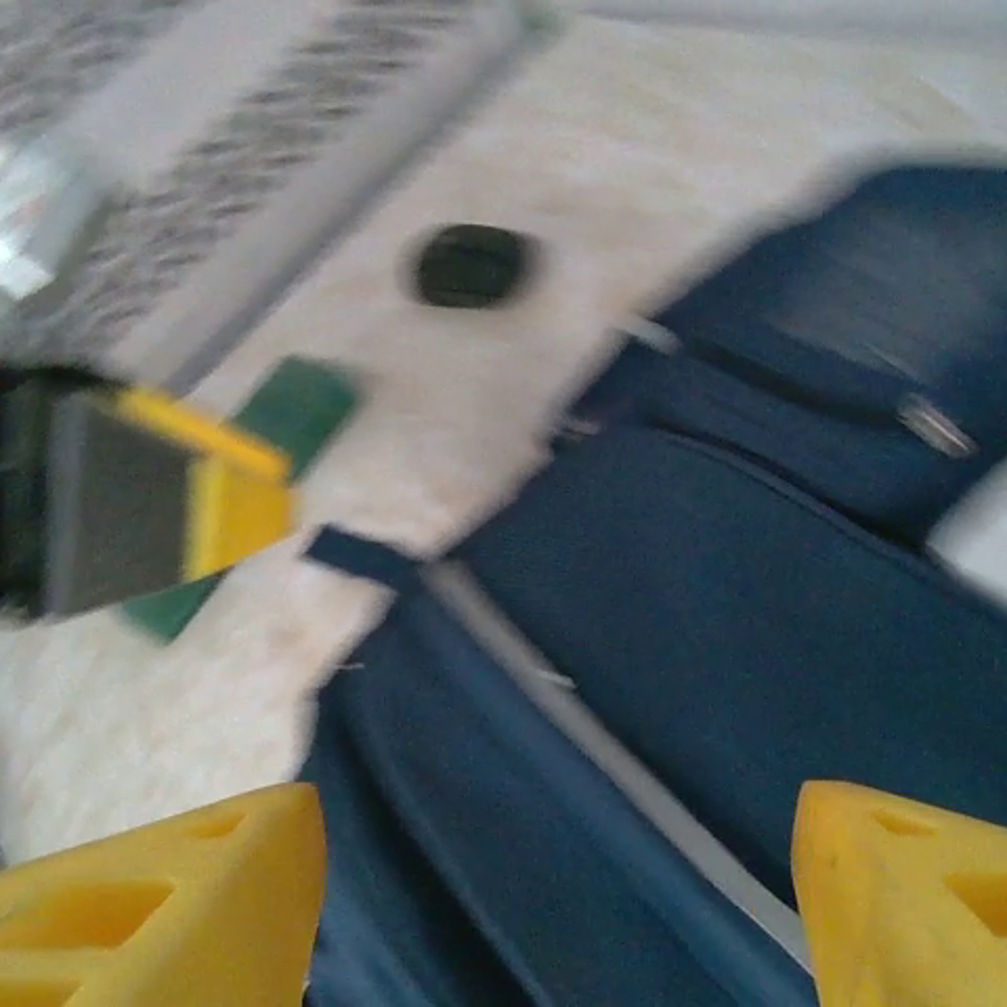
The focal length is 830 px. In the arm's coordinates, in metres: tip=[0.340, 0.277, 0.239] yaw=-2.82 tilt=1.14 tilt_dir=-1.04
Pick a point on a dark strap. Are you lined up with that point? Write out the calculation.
Dark strap: pixel (340, 550)
Spot straight below the gripper: (783, 970)
Offset right in the image ~ -0.225 m
Offset up in the image ~ 0.234 m
Image right, in the arm's axes = (cos(yaw), sin(yaw)) = (cos(-2.82), sin(-2.82)) = (-0.949, -0.316)
Image up, in the arm's axes = (-sin(yaw), cos(yaw)) = (0.316, -0.949)
Move = offset right * image right + offset up * image up = -0.225 * (-0.949, -0.316) + 0.234 * (0.316, -0.949) = (0.287, -0.151) m
Target = tip + move = (0.340, 0.277) + (0.287, -0.151) = (0.627, 0.126) m
Length of the move = sqrt(0.287**2 + (-0.151)**2) = 0.324 m
Lined up (within 0.02 m)? 0.324 >= 0.02, so no
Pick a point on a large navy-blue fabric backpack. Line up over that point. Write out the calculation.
Large navy-blue fabric backpack: pixel (705, 619)
Spot straight below the gripper: (783, 970)
Offset right in the image ~ -0.010 m
Offset up in the image ~ 0.099 m
Image right, in the arm's axes = (cos(yaw), sin(yaw)) = (cos(-2.82), sin(-2.82)) = (-0.949, -0.316)
Image up, in the arm's axes = (-sin(yaw), cos(yaw)) = (0.316, -0.949)
Move = offset right * image right + offset up * image up = -0.010 * (-0.949, -0.316) + 0.099 * (0.316, -0.949) = (0.041, -0.091) m
Target = tip + move = (0.340, 0.277) + (0.041, -0.091) = (0.381, 0.186) m
Length of the move = sqrt(0.041**2 + (-0.091)**2) = 0.100 m
Lined up before moving (within 0.02 m)? 0.100 >= 0.02, so no
